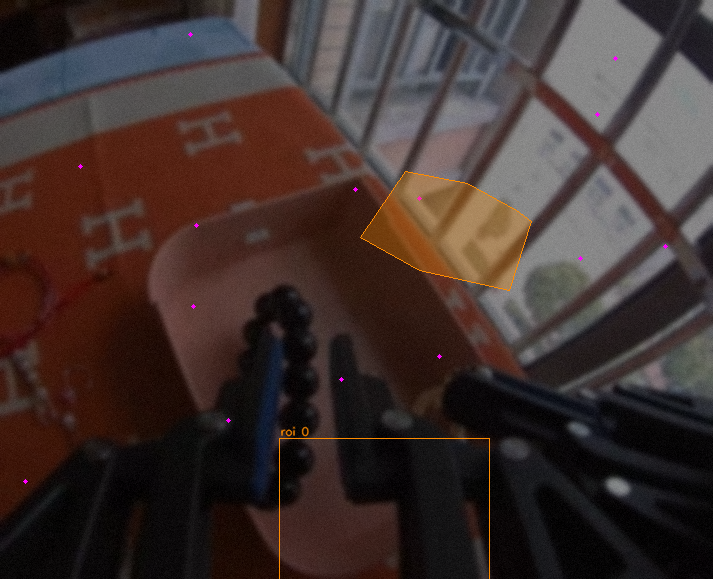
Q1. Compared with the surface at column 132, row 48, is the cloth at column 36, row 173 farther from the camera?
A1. No.

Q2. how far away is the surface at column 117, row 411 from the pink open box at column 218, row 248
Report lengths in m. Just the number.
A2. 0.106

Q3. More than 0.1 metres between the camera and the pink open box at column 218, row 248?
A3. Yes.

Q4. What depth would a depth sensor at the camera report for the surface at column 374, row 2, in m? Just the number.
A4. 0.543

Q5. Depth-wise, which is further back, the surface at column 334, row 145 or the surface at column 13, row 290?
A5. surface at column 334, row 145

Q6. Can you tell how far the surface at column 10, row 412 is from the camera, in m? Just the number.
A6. 0.141

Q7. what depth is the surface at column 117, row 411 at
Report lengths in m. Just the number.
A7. 0.166

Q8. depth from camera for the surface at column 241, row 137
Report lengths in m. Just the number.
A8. 0.279

